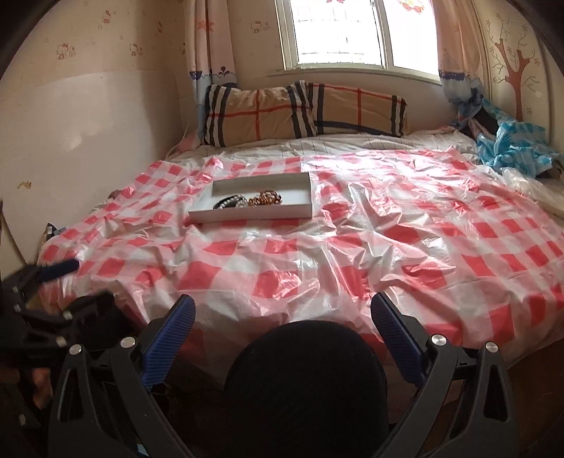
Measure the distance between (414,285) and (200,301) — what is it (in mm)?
283

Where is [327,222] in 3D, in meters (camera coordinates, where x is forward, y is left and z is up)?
(0.431, -0.089, 0.028)

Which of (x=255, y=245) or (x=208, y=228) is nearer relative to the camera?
(x=255, y=245)

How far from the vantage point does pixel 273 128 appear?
106.5 centimetres

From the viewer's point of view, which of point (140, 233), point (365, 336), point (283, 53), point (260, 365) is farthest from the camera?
point (283, 53)

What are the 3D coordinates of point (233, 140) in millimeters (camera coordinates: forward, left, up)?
(1112, 277, 538)

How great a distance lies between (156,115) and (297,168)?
39.49 inches

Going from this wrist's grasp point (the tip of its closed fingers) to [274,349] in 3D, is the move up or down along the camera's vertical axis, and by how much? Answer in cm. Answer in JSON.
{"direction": "down", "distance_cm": 6.6}

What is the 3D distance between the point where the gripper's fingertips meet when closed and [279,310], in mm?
120

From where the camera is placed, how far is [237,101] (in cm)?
103.2

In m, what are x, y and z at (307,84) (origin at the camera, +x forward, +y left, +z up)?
(1.033, -0.141, 0.888)

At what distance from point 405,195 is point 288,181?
31.9 cm

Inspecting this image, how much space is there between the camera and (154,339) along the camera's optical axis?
6.9cm

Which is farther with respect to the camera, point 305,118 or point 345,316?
point 305,118

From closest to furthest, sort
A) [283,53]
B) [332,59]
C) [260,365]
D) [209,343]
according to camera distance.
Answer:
1. [260,365]
2. [209,343]
3. [283,53]
4. [332,59]

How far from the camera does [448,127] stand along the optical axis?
0.940 metres

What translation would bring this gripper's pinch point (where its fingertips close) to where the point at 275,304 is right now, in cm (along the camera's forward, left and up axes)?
(11.9, 1.0, -4.5)

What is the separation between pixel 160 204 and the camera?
1.945ft

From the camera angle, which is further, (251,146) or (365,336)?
(251,146)

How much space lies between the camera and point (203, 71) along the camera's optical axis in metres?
0.933

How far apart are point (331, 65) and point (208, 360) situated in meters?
1.548

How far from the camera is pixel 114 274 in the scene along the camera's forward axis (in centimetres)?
31.5

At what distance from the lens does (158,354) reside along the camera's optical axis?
68mm

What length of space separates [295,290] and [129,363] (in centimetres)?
22.8

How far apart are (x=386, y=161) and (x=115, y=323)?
0.897 m

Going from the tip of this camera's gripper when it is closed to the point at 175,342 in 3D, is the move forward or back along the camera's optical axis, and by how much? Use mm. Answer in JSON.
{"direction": "back", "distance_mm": 45}

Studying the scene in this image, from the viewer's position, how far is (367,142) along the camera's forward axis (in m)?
0.888
